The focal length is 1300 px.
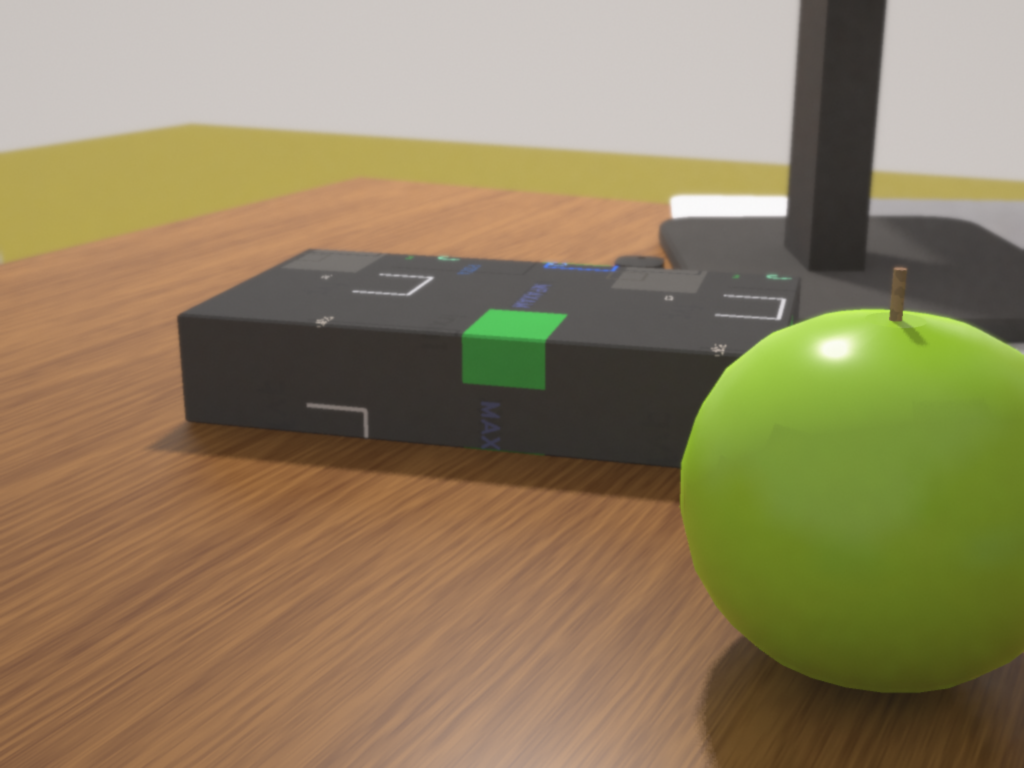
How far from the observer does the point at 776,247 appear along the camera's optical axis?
2.054ft

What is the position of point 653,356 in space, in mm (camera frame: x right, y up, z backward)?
(40, 8, -369)

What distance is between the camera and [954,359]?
23.7 centimetres

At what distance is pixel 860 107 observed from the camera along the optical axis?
0.554m

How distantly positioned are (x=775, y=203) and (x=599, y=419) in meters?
0.458

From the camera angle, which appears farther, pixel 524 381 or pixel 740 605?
pixel 524 381

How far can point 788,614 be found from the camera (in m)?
0.238

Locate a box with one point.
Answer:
(476, 351)

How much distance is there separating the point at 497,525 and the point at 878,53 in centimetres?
31.5

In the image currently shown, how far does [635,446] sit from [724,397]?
0.126 m

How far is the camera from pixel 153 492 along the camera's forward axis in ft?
1.187

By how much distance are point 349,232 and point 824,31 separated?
28.5 cm

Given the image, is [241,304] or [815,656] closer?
[815,656]

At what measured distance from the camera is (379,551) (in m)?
0.325

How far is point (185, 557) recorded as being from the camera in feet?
1.056

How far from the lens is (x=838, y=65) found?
0.549 metres

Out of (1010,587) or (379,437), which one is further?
(379,437)

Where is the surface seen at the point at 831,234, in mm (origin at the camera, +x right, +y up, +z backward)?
(141, 66, -571)
